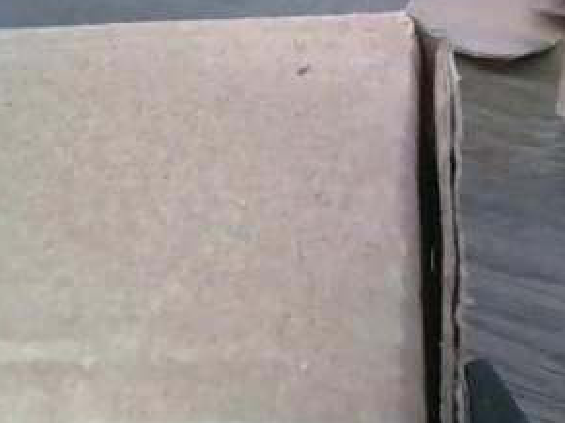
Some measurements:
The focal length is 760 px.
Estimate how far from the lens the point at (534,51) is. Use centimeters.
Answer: 23.9 cm
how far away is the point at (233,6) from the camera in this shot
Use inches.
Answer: 12.6 in
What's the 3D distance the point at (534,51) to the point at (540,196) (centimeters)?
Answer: 5.6 cm
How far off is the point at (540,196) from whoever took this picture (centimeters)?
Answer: 21.4 cm
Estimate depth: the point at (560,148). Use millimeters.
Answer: 222 mm
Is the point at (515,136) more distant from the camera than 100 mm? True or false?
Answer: True
